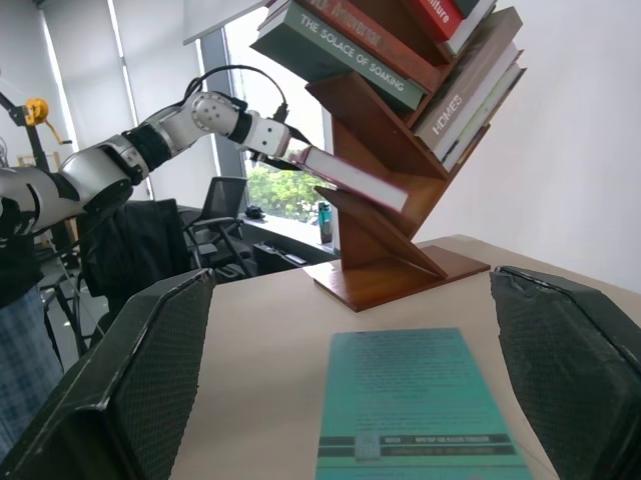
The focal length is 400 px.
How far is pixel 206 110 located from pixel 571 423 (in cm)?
50.7

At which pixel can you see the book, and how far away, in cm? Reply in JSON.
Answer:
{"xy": [357, 179], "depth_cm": 56.0}

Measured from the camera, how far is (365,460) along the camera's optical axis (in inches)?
12.82

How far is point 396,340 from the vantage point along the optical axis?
49.9cm

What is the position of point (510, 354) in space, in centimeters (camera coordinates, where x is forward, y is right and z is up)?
(9.2, 4.5, -2.6)

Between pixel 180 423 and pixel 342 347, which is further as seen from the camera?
pixel 342 347

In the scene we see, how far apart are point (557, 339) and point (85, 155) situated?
49.3 centimetres

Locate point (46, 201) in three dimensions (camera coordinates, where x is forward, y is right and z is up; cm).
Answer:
(39.4, -27.4, 4.0)

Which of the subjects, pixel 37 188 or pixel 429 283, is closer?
pixel 37 188

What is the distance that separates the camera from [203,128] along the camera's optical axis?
513 millimetres

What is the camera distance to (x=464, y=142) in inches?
26.49

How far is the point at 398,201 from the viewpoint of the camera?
58.0 centimetres

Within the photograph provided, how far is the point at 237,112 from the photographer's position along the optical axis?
0.516 metres

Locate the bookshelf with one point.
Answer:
(386, 250)

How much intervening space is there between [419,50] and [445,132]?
0.130 meters

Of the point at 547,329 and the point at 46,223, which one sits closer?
the point at 547,329

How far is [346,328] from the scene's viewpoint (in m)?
0.565

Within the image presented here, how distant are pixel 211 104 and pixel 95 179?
0.167m

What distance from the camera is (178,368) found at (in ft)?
0.248
